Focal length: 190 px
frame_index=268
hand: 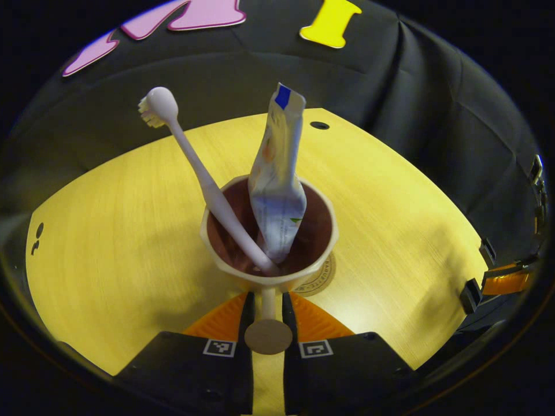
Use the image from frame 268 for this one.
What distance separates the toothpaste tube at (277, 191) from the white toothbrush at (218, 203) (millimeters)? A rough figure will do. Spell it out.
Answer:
thirty-four millimetres
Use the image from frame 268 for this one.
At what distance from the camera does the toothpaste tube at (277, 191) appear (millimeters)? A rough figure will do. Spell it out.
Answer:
eighty-seven millimetres
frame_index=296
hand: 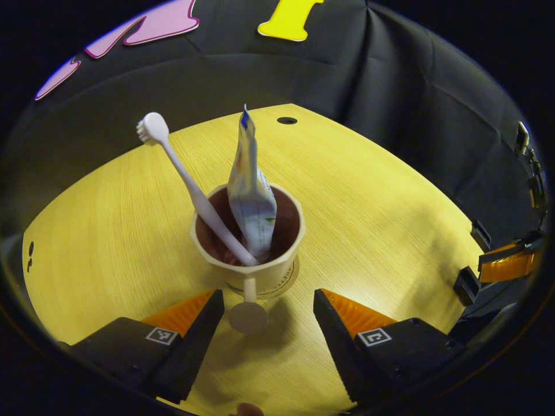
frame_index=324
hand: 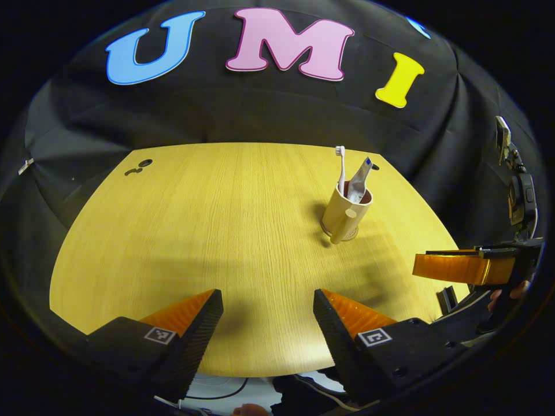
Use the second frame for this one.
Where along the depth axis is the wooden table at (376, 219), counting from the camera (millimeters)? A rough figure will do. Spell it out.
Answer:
two hundred fifty millimetres
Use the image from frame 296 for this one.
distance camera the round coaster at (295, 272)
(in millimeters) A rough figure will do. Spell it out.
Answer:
one hundred ninety-four millimetres
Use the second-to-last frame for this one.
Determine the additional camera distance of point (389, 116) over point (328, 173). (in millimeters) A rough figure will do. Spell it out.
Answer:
one hundred eighty-eight millimetres
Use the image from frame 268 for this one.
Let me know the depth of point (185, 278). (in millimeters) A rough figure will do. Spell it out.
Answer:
one hundred eighty-five millimetres
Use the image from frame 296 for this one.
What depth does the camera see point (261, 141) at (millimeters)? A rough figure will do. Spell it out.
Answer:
three hundred fifty-four millimetres
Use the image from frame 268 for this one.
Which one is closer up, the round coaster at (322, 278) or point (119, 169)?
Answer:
the round coaster at (322, 278)
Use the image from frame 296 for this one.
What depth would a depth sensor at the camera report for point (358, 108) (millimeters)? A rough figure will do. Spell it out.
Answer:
five hundred fifty-six millimetres
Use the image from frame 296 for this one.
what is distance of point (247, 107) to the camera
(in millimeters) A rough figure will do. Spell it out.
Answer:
four hundred fifty-one millimetres
